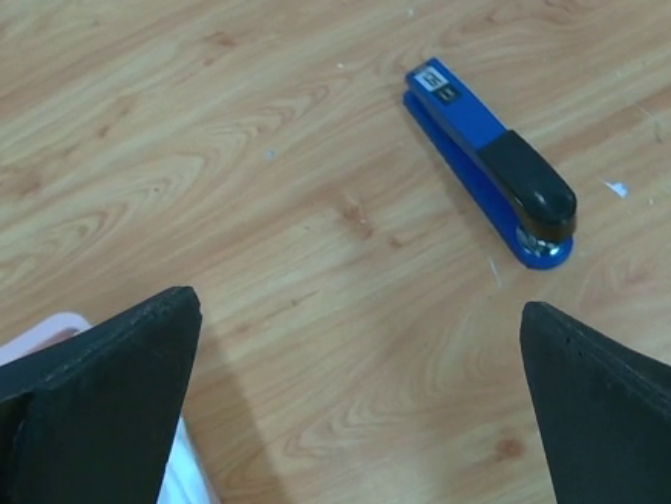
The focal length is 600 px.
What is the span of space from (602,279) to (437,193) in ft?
0.379

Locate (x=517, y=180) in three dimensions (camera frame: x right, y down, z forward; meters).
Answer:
(0.098, -0.039, 0.321)

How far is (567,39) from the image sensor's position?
0.401m

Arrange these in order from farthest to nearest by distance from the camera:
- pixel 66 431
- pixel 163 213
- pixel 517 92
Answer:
pixel 163 213 > pixel 517 92 > pixel 66 431

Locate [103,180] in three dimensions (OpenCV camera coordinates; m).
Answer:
(-0.173, -0.054, 0.448)

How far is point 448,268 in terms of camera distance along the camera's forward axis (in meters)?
0.381

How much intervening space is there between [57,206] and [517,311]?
1.110 feet

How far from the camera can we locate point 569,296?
0.362 m

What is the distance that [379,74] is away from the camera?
1.389ft

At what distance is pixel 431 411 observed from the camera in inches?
14.30

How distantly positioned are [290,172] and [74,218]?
0.167 metres

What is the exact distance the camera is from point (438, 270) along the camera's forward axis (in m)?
0.382

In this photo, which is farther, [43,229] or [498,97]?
[43,229]

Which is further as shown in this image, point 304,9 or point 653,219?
point 304,9

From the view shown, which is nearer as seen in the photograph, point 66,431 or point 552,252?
point 66,431

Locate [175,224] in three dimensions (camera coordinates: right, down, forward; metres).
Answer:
(-0.114, -0.020, 0.428)

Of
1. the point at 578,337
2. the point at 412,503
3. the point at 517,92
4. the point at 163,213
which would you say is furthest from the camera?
the point at 163,213

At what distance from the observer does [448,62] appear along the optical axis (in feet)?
1.361

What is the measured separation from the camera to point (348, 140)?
1.365 ft

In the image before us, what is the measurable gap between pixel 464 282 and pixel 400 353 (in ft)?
0.197

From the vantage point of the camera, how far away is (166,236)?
42.7cm

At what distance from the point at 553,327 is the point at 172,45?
0.420m

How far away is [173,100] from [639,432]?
0.425 metres
